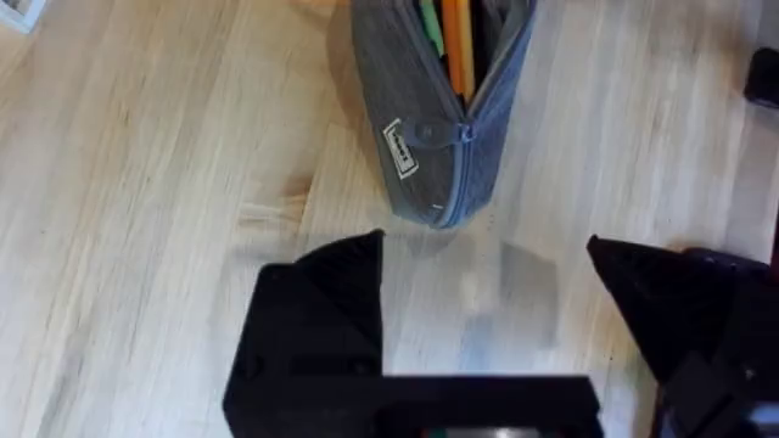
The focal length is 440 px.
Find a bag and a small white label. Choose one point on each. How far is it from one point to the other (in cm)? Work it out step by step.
Bag: pixel (440, 140), depth ~ 26.1 cm
Small white label: pixel (407, 164), depth ~ 29.7 cm
Offset in the image plane ~ 2.0 cm
Depth offset = 29.7 - 26.1 = 3.6 cm
Straight-line distance = sqrt(offset in the image plane**2 + depth offset**2) = sqrt(2.0**2 + 3.6**2) = 4.1 cm
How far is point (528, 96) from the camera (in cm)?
35.3
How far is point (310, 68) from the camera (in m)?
0.35
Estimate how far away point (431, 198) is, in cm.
28.6
